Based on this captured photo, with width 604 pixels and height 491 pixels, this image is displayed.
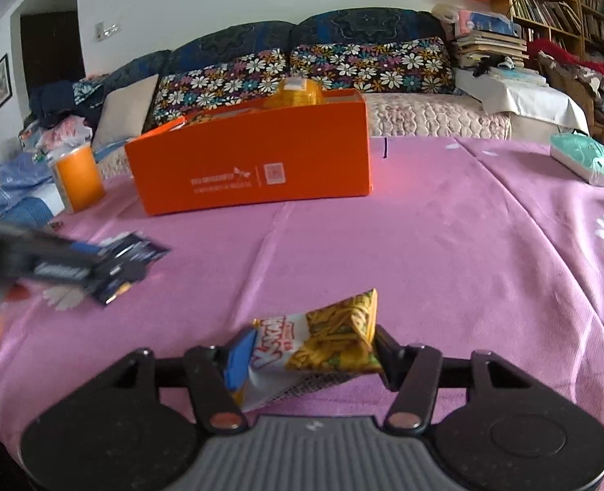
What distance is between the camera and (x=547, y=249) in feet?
0.655

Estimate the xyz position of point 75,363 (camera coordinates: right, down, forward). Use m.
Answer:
(-0.172, 0.086, 0.168)

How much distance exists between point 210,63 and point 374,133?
106.8cm

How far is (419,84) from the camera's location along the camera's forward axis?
111.5 cm

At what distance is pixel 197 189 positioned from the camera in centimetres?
33.3

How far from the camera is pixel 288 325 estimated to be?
133 mm

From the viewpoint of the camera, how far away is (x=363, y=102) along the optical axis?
26.0 centimetres

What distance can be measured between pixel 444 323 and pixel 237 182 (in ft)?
0.820

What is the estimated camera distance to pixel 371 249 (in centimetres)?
23.8

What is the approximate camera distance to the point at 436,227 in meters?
0.251

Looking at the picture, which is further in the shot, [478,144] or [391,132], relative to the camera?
[391,132]

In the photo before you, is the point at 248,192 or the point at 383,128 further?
the point at 383,128

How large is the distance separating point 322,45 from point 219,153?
1.288 metres

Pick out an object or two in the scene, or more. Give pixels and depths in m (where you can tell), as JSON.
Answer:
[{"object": "orange cup", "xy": [77, 179], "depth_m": 0.456}, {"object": "open orange box", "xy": [250, 167], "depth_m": 0.311}, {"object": "yellow noodle snack packet", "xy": [328, 338], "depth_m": 0.121}, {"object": "teal tissue pack", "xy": [585, 158]}]

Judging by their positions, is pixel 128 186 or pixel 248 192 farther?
pixel 128 186

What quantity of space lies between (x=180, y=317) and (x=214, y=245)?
0.091 m

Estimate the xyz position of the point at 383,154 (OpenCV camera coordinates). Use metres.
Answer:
(0.121, -0.138, 0.434)

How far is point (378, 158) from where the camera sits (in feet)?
1.373
